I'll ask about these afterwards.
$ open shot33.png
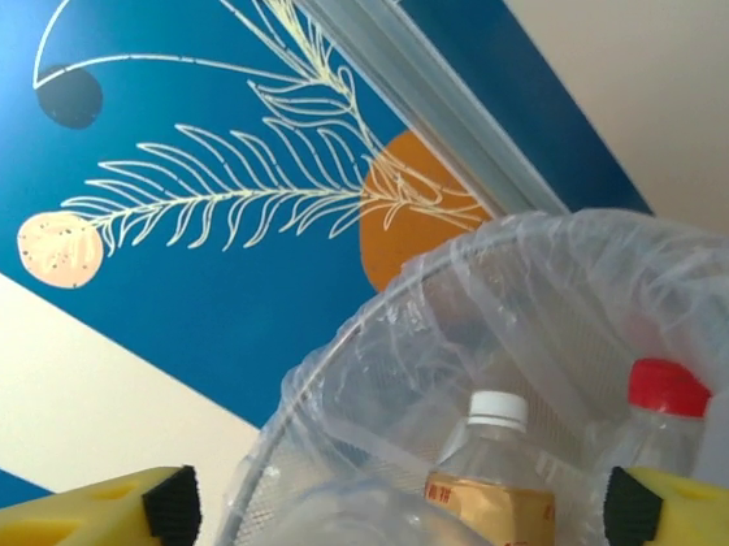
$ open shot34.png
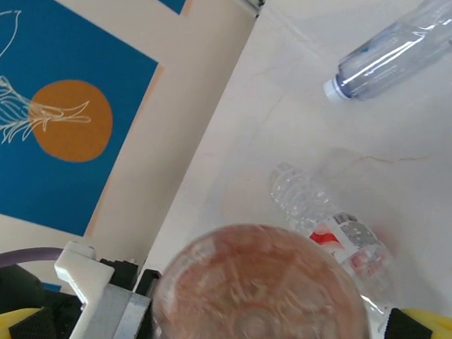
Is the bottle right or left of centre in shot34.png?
Right
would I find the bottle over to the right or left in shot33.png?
Right
